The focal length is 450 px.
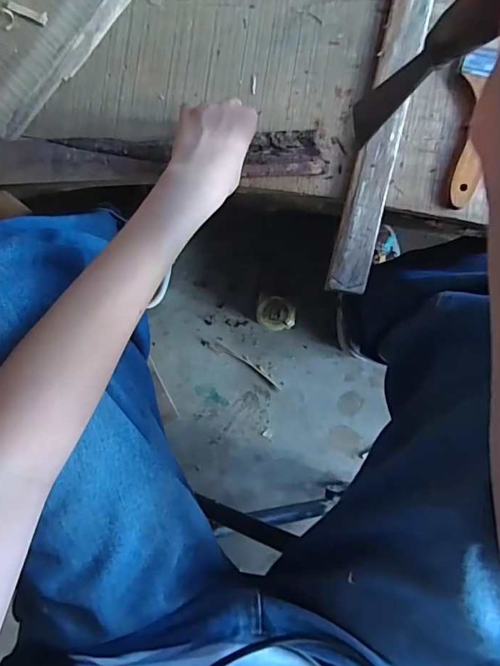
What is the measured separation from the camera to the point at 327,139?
0.478m

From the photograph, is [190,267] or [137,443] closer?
[137,443]

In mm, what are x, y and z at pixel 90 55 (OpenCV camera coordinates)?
(-172, -296, 445)

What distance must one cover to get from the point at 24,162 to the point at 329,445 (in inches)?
25.97

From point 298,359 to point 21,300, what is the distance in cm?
59.2

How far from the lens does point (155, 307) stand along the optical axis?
790mm

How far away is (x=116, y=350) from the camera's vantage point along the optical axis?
304mm

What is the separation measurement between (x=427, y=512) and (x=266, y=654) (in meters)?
0.171

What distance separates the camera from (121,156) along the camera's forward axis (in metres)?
0.434

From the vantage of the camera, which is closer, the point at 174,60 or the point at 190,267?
the point at 174,60

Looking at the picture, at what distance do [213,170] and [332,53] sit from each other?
239 mm

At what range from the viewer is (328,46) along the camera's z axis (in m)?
0.472

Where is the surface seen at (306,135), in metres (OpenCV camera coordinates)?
(0.051, -0.202, 0.467)

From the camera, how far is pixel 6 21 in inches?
16.39

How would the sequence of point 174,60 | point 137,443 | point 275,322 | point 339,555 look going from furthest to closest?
point 275,322 → point 174,60 → point 339,555 → point 137,443

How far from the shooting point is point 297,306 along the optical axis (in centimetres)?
82.1

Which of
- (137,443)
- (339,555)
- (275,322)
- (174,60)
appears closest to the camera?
(137,443)

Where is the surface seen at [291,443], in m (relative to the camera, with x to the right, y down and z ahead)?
(0.059, 0.190, 0.833)

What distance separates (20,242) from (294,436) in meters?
0.624

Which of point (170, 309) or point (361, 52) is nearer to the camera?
point (361, 52)

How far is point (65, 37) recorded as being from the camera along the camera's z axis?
16.70 inches

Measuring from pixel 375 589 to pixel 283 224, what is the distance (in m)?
0.564

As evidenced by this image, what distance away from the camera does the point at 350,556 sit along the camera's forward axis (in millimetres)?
401
